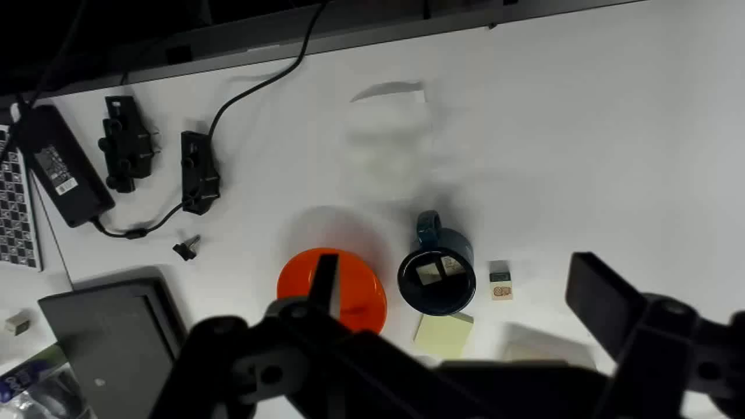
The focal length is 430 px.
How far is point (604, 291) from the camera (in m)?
0.135
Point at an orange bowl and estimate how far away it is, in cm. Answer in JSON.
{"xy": [363, 303], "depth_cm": 67.5}
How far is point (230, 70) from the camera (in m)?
0.598
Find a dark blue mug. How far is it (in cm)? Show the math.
Location: (435, 269)
Endpoints: (424, 313), (455, 230)
Size in pixels = √((455 − 424)² + (313 − 230)²) = 89 px
True size ≈ 12.2 cm
Depth = focal length × true size ÷ size in pixels = 430 × 12.2 ÷ 89 = 58.9 cm
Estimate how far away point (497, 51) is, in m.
0.527
